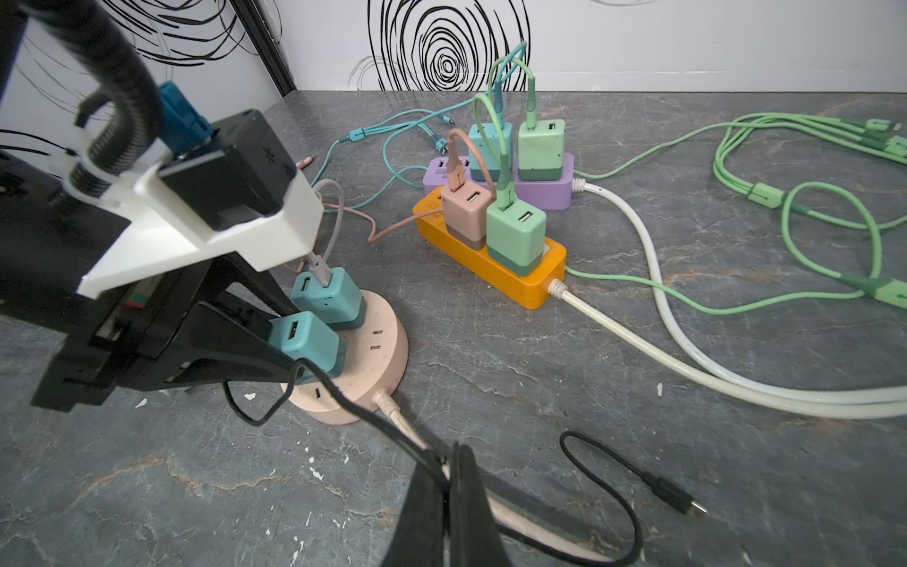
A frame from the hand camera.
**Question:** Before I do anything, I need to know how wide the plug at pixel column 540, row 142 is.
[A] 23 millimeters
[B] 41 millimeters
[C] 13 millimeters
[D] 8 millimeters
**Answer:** [B]

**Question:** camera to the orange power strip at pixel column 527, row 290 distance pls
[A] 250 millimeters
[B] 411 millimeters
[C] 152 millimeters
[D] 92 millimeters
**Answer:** [A]

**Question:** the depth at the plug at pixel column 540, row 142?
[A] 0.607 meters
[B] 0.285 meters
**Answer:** [B]

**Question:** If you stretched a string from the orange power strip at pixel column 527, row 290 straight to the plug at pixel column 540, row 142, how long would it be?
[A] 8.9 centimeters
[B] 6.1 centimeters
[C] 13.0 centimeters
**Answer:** [C]

